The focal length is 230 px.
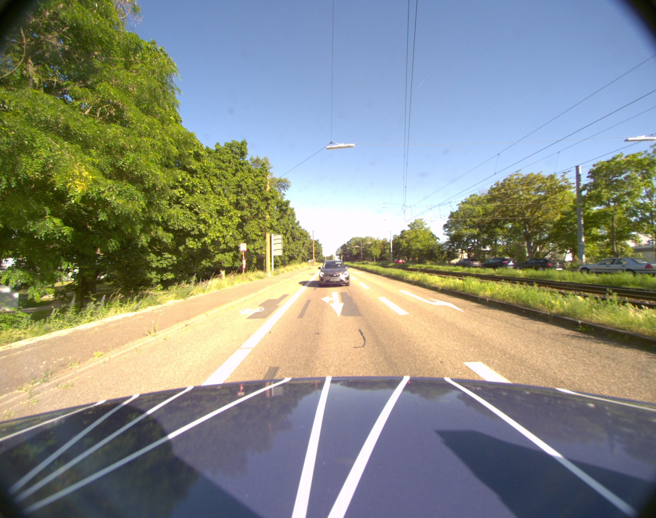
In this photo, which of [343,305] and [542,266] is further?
[542,266]

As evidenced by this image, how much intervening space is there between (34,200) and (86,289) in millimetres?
6709

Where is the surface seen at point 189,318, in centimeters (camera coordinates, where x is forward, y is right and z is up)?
(700, -424, -173)

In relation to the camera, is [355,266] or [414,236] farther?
[414,236]

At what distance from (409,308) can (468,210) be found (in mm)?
39589

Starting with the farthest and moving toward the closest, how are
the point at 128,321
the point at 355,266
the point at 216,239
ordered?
the point at 355,266 → the point at 216,239 → the point at 128,321

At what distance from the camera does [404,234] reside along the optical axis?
67.6 meters

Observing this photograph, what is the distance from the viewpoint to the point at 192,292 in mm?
10516

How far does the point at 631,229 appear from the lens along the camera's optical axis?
25.3 m

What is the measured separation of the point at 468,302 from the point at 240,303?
8684 millimetres

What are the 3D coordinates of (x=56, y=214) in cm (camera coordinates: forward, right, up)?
(539, -638, 111)

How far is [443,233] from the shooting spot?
4554cm

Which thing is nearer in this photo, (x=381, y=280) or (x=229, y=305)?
(x=229, y=305)

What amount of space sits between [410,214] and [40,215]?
25.5m

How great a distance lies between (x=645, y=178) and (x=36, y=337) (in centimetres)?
3986

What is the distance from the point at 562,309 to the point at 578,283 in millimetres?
10184

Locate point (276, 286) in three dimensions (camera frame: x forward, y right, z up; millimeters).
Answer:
(15565, -3573, -1718)

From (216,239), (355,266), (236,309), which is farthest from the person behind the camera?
(355,266)

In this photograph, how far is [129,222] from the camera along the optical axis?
531cm

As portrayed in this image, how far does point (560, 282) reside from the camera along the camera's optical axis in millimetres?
12778

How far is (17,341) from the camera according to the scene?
506cm

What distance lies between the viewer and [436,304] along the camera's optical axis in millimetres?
8005

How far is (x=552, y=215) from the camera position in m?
31.4
